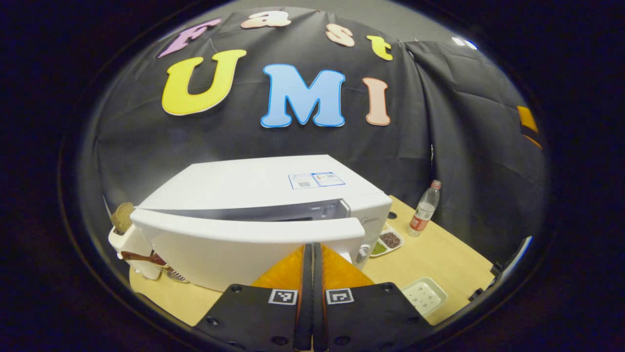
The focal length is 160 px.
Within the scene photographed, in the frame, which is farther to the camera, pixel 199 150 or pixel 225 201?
pixel 199 150

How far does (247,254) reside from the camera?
0.134 m

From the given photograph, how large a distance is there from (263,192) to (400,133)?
0.830 m

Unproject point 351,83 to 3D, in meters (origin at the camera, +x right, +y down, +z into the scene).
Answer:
(0.180, -0.500, 0.574)

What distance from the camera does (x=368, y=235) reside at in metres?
0.235

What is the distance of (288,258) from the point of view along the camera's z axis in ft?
0.371

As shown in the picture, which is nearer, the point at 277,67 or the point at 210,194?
the point at 210,194

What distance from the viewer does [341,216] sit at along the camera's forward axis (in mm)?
210

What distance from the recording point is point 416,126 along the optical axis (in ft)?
2.310

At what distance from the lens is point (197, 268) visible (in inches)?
5.47

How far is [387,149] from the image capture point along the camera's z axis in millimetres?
744

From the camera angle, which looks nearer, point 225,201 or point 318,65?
point 225,201

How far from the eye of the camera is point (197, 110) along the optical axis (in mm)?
392

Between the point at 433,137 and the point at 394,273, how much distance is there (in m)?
0.812

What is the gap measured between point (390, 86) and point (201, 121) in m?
0.934

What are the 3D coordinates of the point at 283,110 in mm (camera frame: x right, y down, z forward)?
(-111, -300, 532)

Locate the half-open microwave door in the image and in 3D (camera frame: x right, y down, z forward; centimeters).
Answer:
[244, 239], at (-6.5, 6.4, 12.8)

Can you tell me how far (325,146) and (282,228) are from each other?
566 mm
